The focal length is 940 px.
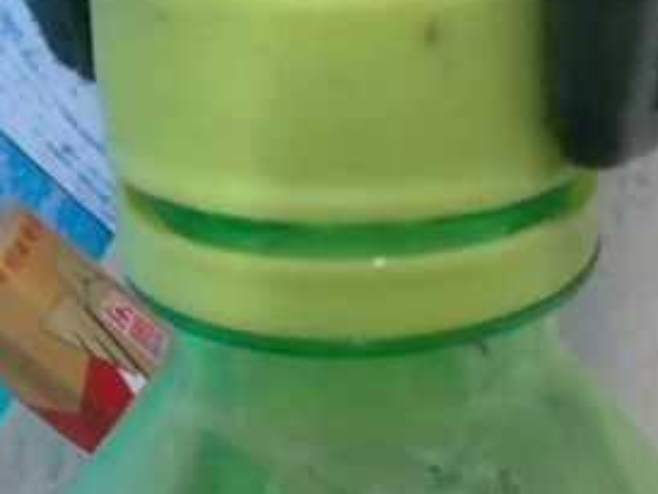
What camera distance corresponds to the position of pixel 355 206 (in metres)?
0.049

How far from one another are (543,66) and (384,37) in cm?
1.2

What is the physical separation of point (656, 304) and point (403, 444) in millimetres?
316

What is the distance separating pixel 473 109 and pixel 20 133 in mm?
688

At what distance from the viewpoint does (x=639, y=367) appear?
1.087ft

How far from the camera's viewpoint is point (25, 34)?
0.714 meters

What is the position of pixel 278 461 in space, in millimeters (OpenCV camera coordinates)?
(-3, 13, 57)

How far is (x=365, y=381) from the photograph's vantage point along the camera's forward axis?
0.056 m

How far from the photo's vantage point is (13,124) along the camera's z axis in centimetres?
69.4

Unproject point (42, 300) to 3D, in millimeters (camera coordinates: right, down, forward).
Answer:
(-122, 23, 407)

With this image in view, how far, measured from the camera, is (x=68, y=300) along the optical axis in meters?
0.416

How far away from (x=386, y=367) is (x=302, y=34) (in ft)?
0.067

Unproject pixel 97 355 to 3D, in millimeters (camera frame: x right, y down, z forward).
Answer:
(-103, 49, 422)

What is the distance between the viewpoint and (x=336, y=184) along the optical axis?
48 millimetres

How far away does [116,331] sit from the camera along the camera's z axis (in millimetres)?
431

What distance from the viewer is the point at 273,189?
4.8 cm

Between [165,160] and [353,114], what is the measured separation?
0.036ft
